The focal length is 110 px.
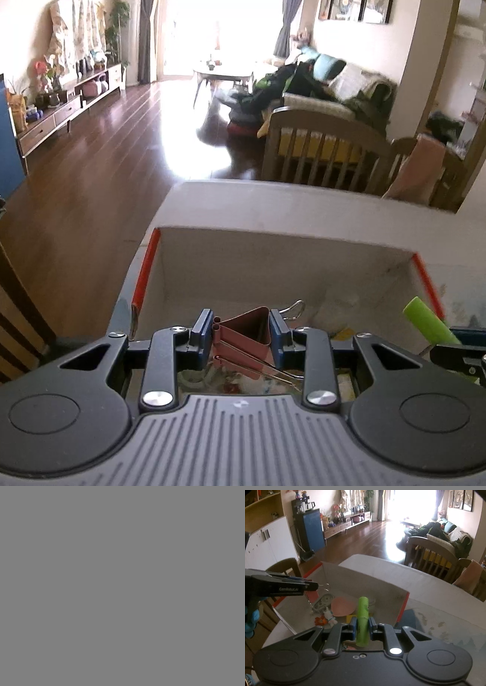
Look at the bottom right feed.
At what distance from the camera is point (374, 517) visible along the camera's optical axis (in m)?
3.86

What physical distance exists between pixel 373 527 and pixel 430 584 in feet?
11.69

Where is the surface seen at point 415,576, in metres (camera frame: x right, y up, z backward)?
(0.231, 0.073, -0.459)

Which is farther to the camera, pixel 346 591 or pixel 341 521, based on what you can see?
pixel 341 521

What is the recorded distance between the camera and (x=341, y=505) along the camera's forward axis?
237.2cm

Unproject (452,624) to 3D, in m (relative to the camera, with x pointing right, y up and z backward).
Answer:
(0.319, -0.113, -0.299)

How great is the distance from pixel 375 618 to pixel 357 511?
3973mm

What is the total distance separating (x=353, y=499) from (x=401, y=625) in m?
3.81

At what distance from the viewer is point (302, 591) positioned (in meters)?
0.15

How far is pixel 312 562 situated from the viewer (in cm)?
190.7

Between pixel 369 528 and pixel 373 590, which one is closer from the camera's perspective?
pixel 373 590

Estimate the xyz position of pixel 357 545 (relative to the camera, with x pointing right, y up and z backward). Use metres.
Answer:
(-0.132, 1.070, -2.347)

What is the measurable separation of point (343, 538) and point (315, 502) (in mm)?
1234

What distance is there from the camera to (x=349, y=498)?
2.45m

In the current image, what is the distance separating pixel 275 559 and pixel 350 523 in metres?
2.26

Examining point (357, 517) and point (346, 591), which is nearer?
point (346, 591)

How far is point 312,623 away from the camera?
0.31 m

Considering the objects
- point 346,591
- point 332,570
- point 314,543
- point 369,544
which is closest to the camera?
point 332,570

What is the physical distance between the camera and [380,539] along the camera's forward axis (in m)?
2.58

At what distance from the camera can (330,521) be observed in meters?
2.40

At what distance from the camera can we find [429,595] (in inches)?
15.30

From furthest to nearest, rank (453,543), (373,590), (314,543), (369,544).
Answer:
(369,544)
(314,543)
(453,543)
(373,590)

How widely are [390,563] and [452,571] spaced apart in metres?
0.60
